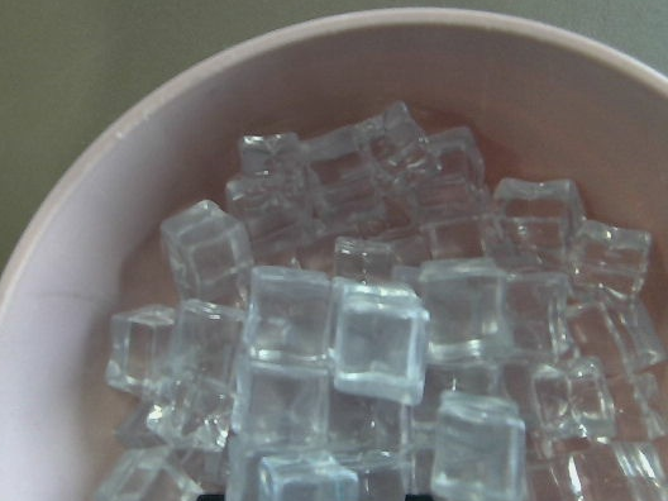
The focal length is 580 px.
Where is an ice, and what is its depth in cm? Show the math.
Location: (380, 347)
Edge pixels: (374, 397), (381, 286)
Apparent size = sqrt((381 - 374)^2 + (397 - 286)^2) = 111 px
True size ≈ 2.8 cm
Depth = focal length * true size / apparent size = 580 * 2.8 / 111 = 14.6 cm
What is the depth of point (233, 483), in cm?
16.5
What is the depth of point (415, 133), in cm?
17.5
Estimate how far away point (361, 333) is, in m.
0.148
